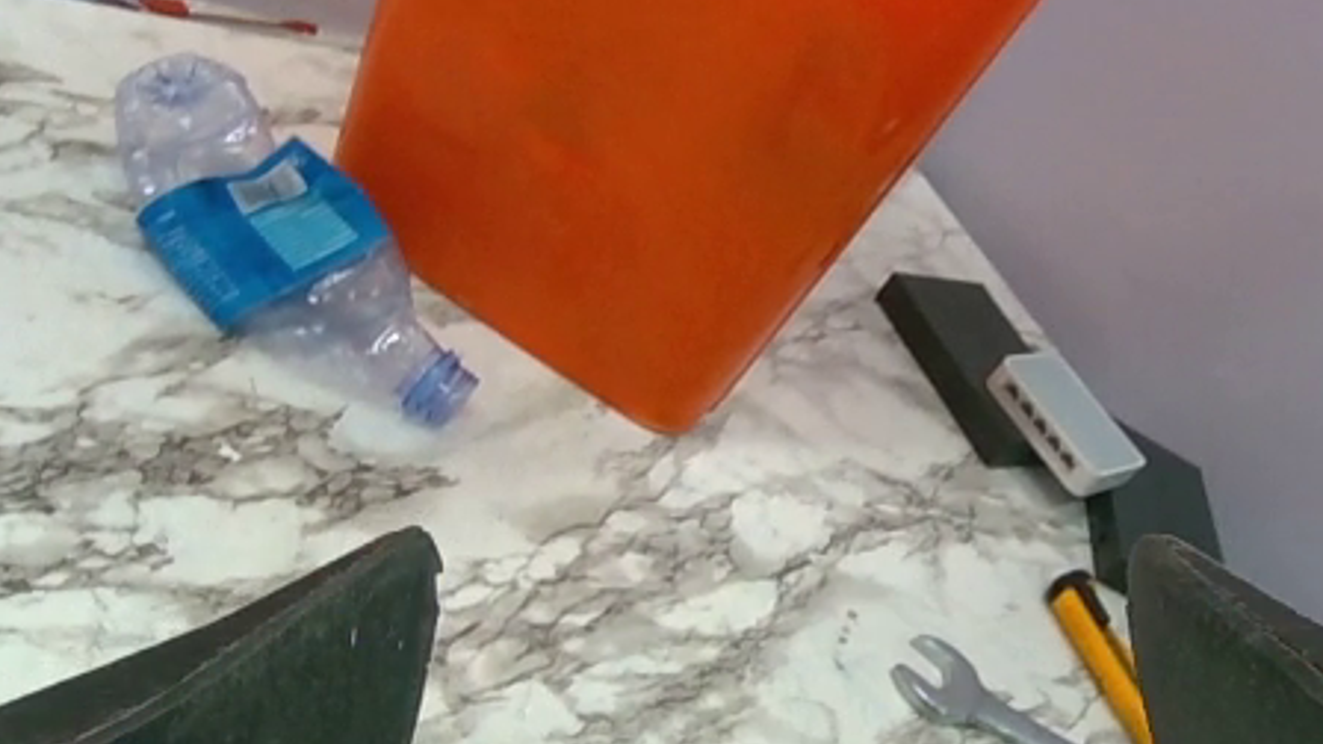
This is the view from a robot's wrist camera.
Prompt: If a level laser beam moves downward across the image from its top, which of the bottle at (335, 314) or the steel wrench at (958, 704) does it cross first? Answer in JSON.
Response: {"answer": "the bottle"}

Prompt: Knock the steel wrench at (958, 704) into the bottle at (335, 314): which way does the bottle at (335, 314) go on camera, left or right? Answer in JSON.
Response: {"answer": "left"}

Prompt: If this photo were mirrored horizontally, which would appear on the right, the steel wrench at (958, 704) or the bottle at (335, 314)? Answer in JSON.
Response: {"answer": "the bottle"}

